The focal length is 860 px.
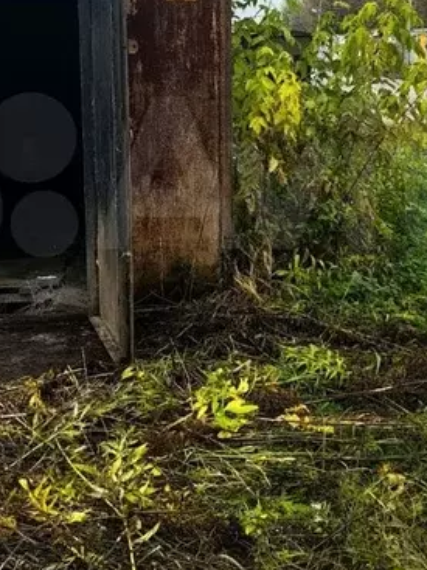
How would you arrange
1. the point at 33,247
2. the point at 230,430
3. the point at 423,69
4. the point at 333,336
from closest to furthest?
1. the point at 230,430
2. the point at 333,336
3. the point at 423,69
4. the point at 33,247

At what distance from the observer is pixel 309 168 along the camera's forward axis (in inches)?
227

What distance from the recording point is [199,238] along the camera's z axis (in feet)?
17.5

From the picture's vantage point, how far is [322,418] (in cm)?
380

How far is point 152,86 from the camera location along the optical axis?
16.6 feet

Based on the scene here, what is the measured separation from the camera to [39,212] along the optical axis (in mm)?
8581

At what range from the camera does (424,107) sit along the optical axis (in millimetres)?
5587

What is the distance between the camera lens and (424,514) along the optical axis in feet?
10.2

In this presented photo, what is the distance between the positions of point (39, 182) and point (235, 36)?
4.12 meters

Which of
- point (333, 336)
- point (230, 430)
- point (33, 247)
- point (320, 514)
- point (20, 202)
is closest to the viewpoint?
point (320, 514)

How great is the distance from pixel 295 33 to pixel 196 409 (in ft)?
11.7

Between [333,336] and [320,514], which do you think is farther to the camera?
[333,336]

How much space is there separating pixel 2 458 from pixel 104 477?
16.7 inches

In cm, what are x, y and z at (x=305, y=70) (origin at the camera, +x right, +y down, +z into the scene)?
(64, -149, 584)

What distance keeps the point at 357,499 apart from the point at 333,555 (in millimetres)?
344

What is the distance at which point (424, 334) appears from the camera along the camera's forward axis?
4.78 metres

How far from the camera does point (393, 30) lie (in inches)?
215

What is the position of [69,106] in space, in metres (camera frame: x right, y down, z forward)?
(-1.61, -1.98, 9.44)

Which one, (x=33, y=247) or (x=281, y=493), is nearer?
(x=281, y=493)

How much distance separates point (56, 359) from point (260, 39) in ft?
8.31

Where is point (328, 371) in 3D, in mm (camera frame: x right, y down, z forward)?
(557, 414, 4234)

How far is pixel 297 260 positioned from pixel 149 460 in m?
2.40

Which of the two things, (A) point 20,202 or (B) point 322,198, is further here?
(A) point 20,202
